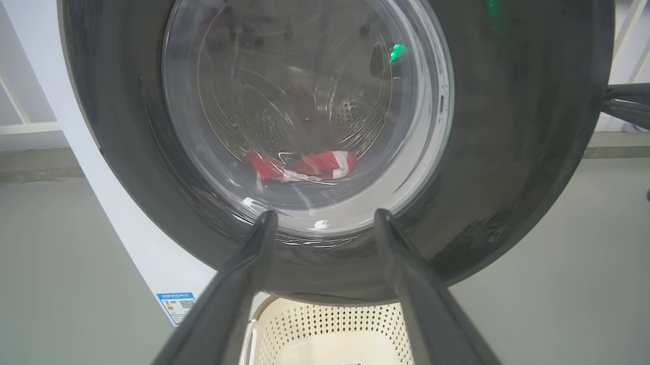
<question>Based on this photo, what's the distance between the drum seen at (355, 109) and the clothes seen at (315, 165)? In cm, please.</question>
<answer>11</answer>
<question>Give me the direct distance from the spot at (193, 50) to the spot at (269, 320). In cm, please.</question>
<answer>44</answer>
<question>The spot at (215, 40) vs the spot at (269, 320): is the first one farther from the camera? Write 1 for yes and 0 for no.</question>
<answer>0</answer>
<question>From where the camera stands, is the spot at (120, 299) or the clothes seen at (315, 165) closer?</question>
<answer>clothes seen at (315, 165)</answer>
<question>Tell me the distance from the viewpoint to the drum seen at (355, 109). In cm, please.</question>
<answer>37</answer>
